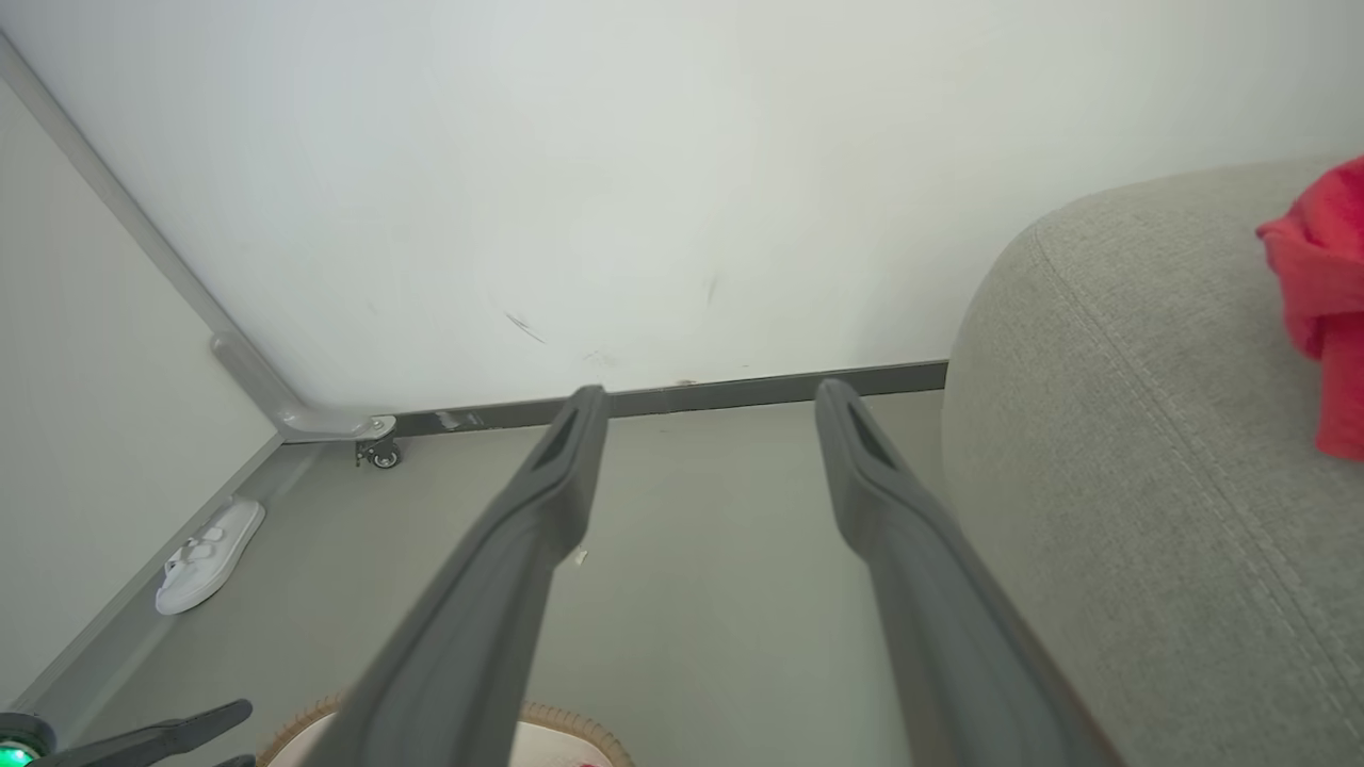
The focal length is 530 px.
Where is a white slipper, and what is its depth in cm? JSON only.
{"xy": [200, 566], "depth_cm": 68.0}
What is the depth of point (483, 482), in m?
0.729
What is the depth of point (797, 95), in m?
0.465
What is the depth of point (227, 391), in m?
0.735
